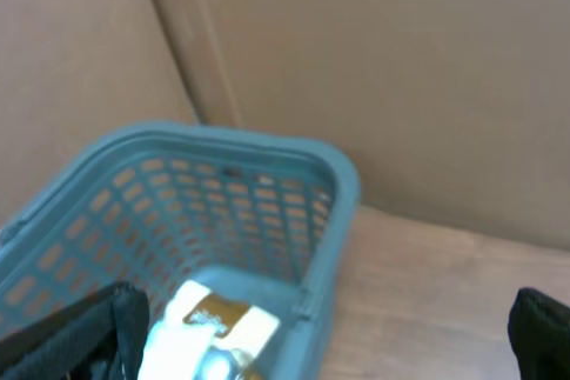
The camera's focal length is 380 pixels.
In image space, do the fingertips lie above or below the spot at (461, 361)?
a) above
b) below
a
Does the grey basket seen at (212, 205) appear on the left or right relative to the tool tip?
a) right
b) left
b
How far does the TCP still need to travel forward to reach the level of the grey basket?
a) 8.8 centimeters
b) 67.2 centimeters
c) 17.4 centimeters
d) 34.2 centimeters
d
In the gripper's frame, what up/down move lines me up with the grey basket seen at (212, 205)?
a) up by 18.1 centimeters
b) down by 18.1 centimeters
b
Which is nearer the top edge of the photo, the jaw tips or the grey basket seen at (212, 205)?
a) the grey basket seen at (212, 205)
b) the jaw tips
a
